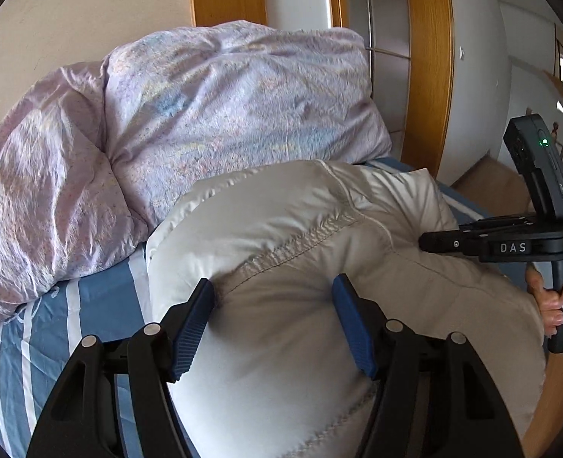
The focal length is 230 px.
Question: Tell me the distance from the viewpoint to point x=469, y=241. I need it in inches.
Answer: 5.4 inches from the camera.

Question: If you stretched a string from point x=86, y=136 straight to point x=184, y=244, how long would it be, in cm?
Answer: That's roughly 29.5 centimeters.

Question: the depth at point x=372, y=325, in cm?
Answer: Roughly 7.8 centimeters from the viewpoint.

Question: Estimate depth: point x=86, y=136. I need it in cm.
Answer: 24.1 centimeters.

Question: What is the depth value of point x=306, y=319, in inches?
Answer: Looks like 4.2 inches.

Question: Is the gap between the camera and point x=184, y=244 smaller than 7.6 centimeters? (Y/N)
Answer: N

